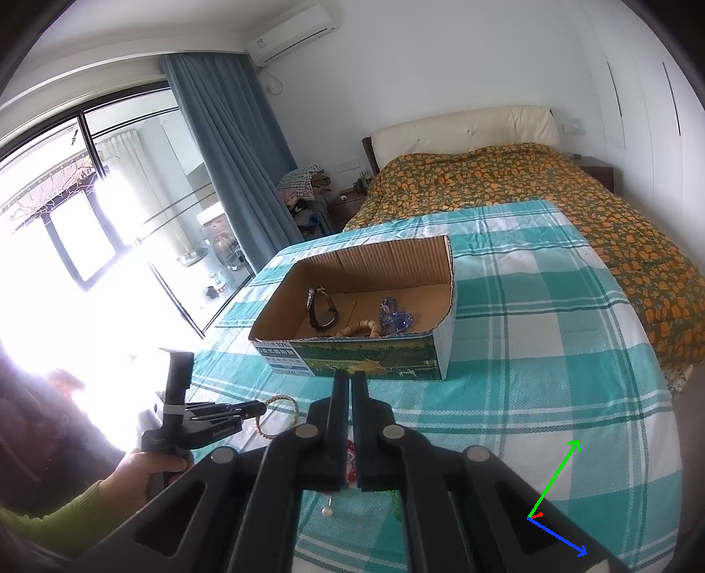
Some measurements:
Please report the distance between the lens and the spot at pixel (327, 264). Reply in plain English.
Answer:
That's 49.4 cm.
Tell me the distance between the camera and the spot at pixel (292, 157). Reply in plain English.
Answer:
The camera is 249.4 cm from the spot at pixel (292, 157).
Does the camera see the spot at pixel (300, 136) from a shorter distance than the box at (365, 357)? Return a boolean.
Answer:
false
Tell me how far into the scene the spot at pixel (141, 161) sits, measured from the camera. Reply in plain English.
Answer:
215.6 cm from the camera.
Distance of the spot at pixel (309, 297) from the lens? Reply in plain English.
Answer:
43.8 cm or so.
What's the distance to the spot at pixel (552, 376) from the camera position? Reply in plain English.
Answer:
I'd estimate 23.6 cm.
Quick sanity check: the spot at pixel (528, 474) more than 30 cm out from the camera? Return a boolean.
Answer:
false
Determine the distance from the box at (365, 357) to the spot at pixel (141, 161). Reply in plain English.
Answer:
My estimate is 353.5 cm.
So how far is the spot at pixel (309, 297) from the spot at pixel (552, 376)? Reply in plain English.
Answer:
Best guess: 36.9 cm.
